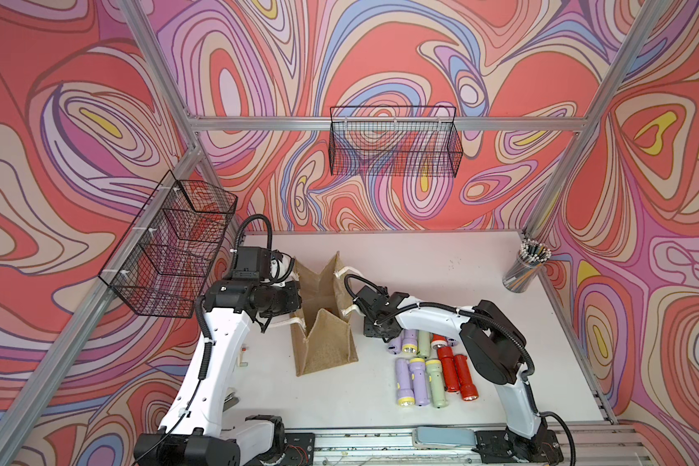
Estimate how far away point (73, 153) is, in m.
0.573
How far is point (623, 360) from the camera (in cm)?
80.0
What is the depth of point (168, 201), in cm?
78.2
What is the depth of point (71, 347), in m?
0.544
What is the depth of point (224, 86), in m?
0.844
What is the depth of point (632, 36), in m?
0.740
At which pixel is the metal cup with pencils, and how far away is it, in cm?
(532, 255), 92.0 cm
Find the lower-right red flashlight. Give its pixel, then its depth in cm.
(469, 390), 81.7 cm
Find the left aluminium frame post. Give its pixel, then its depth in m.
(200, 144), 0.946 m
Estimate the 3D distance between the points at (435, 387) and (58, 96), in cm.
101.4
